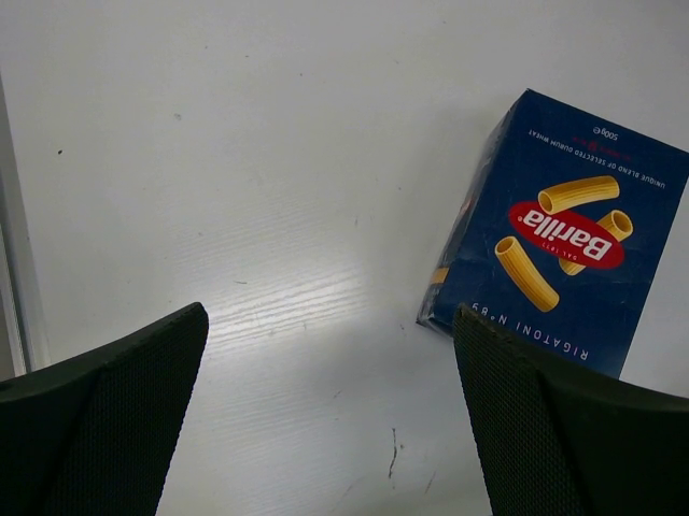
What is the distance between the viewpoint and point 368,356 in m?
0.365

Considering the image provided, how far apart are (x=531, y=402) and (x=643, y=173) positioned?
1.026 feet

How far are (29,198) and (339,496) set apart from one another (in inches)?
15.01

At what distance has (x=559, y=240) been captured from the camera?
0.308m

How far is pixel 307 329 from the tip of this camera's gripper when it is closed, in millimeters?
224

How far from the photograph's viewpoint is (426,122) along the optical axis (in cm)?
39.7

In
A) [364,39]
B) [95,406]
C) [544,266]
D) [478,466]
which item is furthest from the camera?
[364,39]

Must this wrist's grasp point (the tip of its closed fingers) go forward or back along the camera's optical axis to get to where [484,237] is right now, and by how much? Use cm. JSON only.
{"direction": "forward", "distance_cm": 16.0}

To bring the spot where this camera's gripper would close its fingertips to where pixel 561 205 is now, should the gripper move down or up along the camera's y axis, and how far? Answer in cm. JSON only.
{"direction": "up", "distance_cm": 5.8}

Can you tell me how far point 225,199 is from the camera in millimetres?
384

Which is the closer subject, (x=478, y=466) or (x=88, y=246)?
(x=478, y=466)

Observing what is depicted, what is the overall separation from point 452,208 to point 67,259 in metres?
0.350

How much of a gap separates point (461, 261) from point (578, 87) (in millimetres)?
240

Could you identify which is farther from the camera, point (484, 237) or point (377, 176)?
point (377, 176)

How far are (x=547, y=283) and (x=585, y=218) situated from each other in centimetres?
5.7

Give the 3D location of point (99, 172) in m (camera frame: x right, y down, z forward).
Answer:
(-0.226, -0.083, 0.386)

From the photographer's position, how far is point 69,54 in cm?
40.3

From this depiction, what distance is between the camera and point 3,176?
38.6 cm

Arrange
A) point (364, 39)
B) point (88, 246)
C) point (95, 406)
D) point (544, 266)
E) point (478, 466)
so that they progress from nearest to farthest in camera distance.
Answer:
1. point (95, 406)
2. point (544, 266)
3. point (478, 466)
4. point (88, 246)
5. point (364, 39)

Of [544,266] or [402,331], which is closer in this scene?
[544,266]

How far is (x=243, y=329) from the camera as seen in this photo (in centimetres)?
36.7

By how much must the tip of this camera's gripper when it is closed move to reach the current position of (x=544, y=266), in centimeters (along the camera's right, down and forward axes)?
(15.1, -1.4, 15.6)

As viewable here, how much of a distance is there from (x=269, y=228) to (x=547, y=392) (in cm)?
32.7

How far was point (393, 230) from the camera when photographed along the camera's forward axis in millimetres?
382

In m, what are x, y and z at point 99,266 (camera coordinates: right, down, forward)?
(-0.218, 0.004, 0.374)

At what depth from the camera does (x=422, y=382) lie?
14.26 inches

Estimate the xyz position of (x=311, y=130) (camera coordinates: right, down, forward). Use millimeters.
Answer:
(-31, -123, 394)
